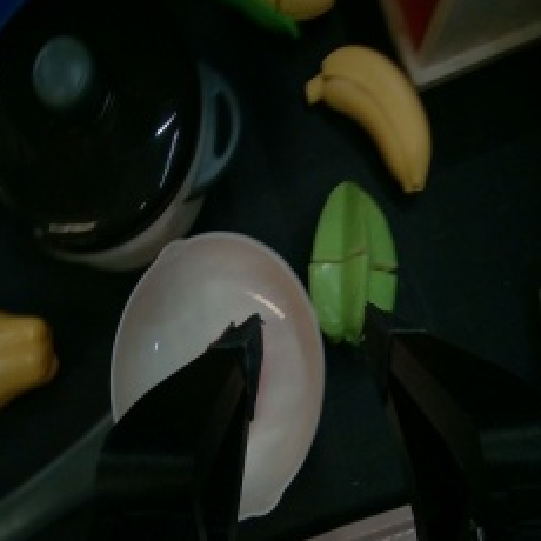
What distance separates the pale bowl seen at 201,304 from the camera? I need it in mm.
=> 230
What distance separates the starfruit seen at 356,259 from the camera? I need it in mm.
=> 202
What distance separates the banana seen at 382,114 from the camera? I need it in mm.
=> 233
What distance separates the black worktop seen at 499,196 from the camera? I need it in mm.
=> 253
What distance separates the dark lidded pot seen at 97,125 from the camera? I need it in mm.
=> 176
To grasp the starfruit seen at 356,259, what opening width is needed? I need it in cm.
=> 5.0
